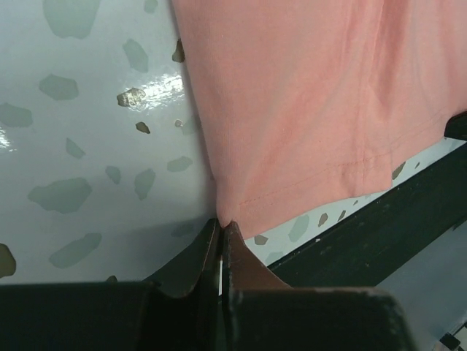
required lateral move for the pink cloth near (319,93) - Right
remaining end effector advance to the pink cloth near (319,93) - 2 inches
